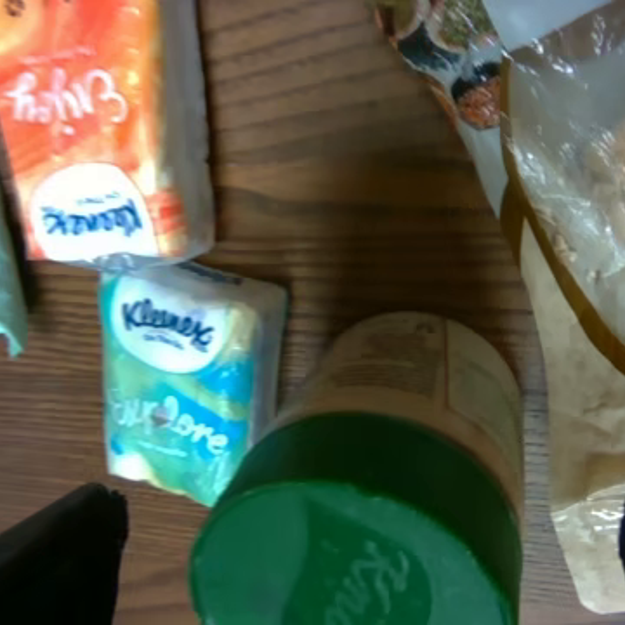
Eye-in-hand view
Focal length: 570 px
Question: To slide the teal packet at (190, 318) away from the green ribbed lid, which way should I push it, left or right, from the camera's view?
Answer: left

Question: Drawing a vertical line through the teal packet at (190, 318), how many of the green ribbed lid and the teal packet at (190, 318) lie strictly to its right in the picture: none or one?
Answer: one

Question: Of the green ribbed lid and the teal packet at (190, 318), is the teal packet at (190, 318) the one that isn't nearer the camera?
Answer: yes

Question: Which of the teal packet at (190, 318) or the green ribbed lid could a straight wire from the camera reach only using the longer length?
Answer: the teal packet

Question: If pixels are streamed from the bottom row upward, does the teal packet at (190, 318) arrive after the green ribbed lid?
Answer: yes

